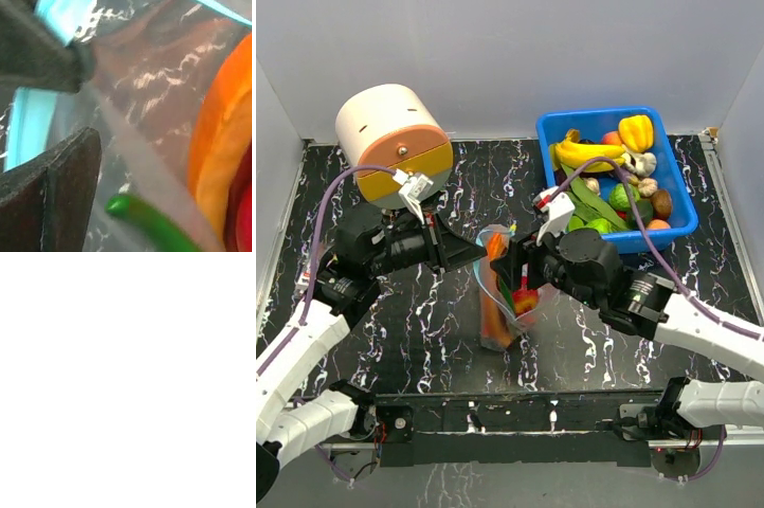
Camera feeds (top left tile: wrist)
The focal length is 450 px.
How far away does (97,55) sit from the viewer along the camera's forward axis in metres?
0.149

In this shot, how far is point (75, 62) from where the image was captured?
5.53 inches

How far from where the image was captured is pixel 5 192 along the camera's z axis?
0.095 meters

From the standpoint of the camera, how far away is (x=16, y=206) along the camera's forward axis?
8.8 centimetres

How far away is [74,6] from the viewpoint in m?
0.141

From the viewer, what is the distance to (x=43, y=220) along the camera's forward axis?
0.327 ft

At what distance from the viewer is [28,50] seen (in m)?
0.141

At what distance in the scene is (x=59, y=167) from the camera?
0.109 meters

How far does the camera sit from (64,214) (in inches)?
4.44

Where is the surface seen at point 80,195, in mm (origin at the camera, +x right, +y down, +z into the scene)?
(-12, 18, 129)
